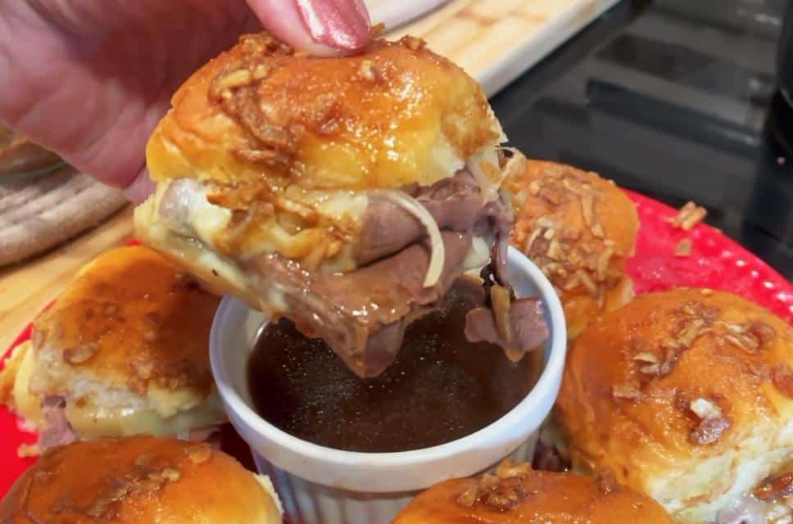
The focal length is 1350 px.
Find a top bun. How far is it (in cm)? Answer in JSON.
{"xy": [323, 119], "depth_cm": 24.5}
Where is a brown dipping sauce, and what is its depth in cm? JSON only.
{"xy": [393, 398], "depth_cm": 29.9}
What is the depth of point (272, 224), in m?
0.25
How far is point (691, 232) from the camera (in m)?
0.38
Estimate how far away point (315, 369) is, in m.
0.31
